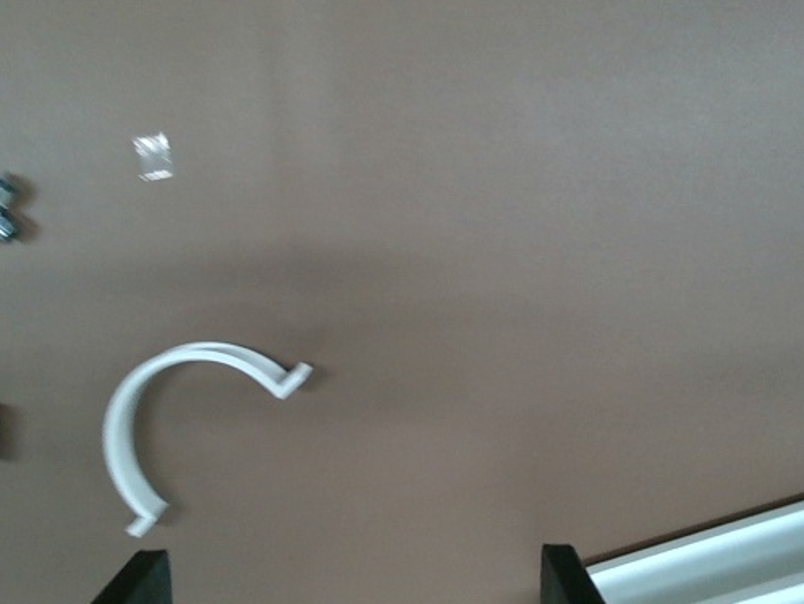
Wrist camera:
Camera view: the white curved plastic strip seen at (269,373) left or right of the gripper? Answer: Left.
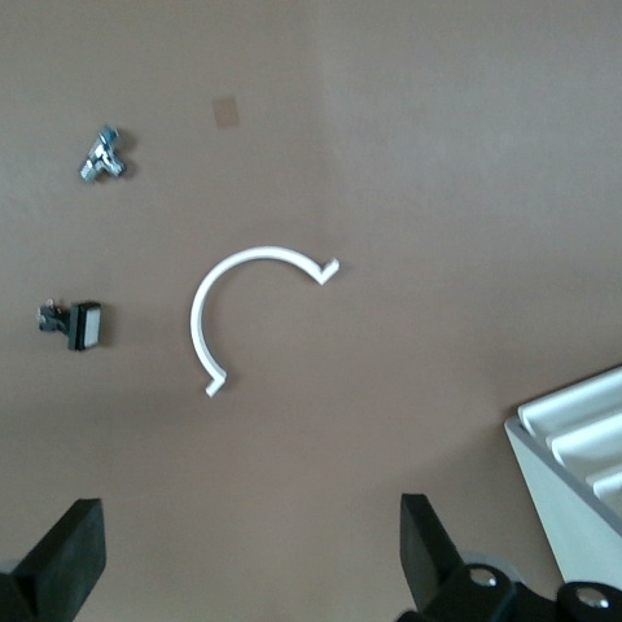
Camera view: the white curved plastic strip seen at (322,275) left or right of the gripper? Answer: Right.
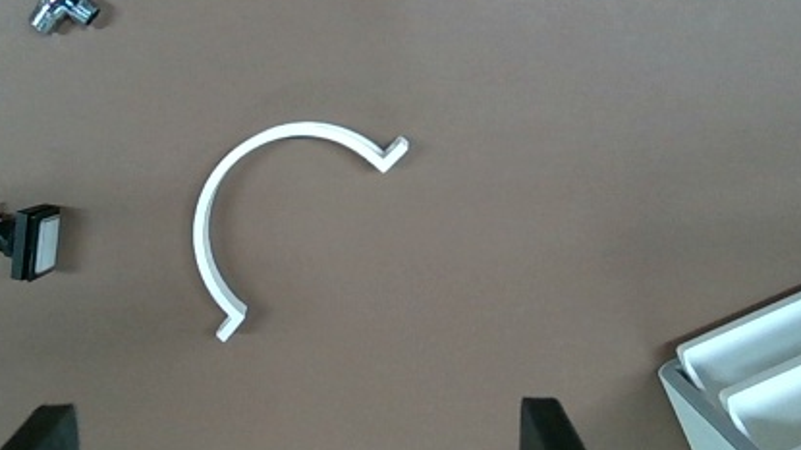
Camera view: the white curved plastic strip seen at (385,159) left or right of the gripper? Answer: Right.
